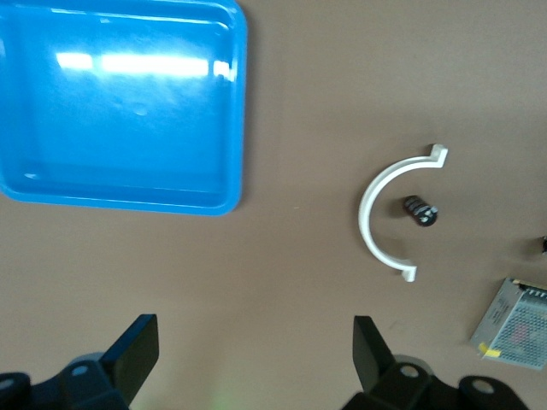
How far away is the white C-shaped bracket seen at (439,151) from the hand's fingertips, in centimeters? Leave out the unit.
36
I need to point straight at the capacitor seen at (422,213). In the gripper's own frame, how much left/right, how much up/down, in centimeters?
20 right, 3 up
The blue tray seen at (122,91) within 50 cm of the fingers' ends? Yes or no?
yes
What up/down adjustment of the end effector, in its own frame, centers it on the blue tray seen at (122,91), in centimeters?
19 up
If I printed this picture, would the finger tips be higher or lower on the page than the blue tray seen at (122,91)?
lower
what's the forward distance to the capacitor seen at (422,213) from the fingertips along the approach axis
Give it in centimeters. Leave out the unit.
26
